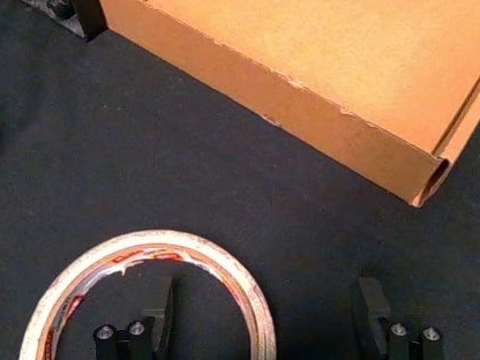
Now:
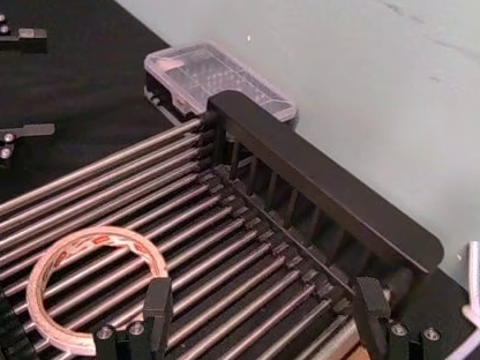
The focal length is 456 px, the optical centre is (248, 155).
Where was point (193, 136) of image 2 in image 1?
out of view
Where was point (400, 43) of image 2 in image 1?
out of view
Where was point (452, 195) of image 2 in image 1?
out of view
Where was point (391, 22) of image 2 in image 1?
out of view
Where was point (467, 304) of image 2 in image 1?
out of view
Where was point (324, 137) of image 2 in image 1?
out of view
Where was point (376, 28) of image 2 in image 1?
out of view
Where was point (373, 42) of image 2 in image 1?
out of view
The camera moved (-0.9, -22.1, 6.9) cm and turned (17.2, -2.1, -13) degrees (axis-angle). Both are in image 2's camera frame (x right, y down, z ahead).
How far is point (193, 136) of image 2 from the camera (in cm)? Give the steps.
Same point in image 1: out of view, so can't triangulate
Depth by eye ≈ 38.0 cm
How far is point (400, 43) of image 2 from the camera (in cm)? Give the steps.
Same point in image 1: out of view, so can't triangulate
Depth by eye ≈ 34.5 cm
